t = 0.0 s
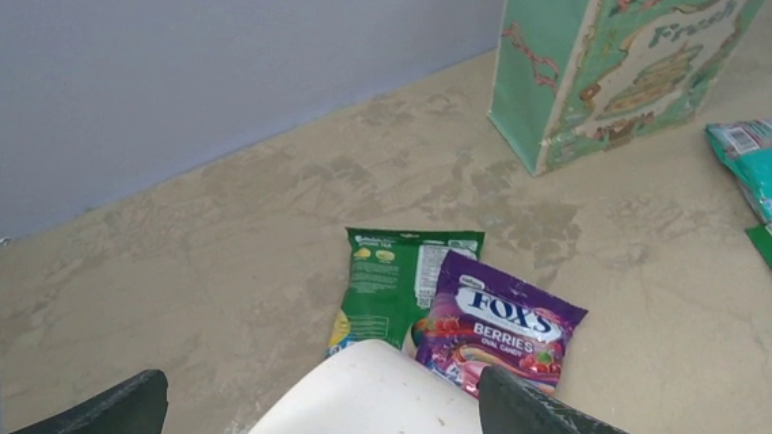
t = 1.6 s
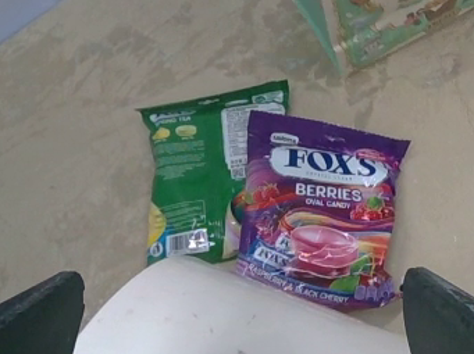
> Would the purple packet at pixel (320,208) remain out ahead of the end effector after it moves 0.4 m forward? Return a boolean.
false
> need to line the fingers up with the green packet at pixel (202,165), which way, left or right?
left
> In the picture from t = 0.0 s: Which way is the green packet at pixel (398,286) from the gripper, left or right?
right
